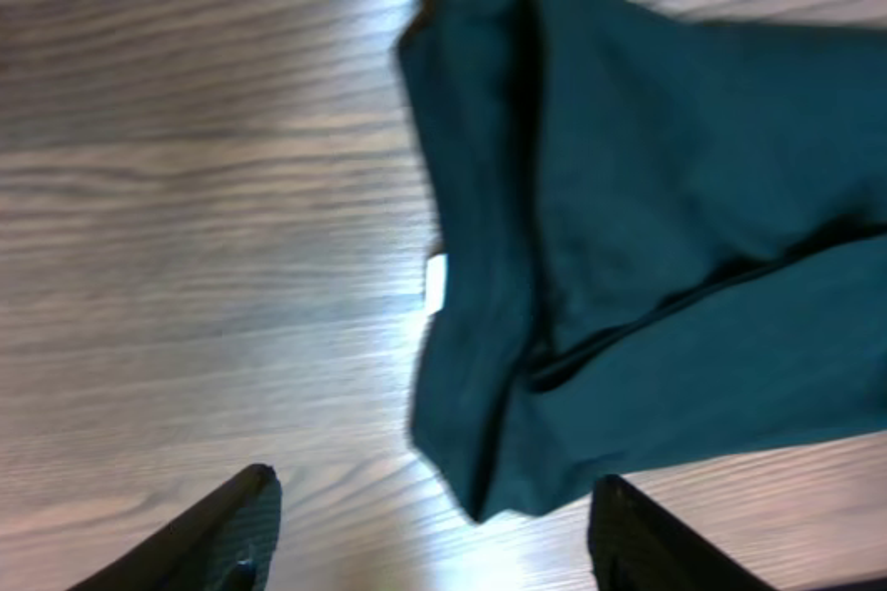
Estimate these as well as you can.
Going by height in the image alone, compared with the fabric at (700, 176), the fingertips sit lower.
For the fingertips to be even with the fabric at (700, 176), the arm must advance 5.2 inches.
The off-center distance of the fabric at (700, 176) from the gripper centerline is 3.9 inches right.
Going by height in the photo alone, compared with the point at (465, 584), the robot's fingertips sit higher.
